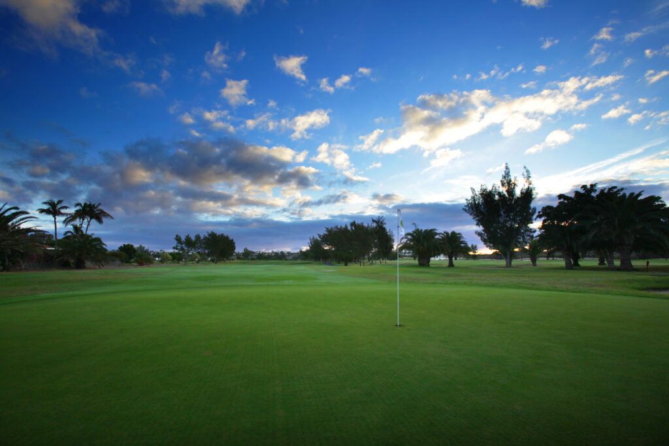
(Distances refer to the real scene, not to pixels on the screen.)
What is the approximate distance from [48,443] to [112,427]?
49 cm

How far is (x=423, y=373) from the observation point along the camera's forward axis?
457 cm

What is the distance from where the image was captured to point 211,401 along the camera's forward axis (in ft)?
12.2

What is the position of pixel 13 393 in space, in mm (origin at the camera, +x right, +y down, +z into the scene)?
(-4313, 2290, 4062)

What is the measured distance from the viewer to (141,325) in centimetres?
820

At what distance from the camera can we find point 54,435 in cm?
301

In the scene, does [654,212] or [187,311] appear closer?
[187,311]

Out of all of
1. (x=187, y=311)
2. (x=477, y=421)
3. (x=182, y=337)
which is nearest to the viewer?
(x=477, y=421)

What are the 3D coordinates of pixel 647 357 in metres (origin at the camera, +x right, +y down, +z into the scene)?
(5.39, 2.32, 5.20)

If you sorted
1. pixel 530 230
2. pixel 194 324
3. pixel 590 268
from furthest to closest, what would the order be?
pixel 530 230 > pixel 590 268 > pixel 194 324

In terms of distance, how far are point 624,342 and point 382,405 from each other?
5.88m

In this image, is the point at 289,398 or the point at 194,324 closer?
the point at 289,398

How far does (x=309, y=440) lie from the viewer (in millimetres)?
2896

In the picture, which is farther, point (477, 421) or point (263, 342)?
point (263, 342)

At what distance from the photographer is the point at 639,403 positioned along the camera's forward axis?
3551mm

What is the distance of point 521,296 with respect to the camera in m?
13.8

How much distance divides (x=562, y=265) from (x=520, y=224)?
987 cm

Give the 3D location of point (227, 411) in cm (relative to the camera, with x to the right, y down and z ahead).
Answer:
(-123, 216, 347)

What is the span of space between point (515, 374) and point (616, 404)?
115cm

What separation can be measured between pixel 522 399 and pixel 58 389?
6106 mm

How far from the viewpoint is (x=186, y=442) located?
2902mm

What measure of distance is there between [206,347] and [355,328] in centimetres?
345

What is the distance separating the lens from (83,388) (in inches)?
165
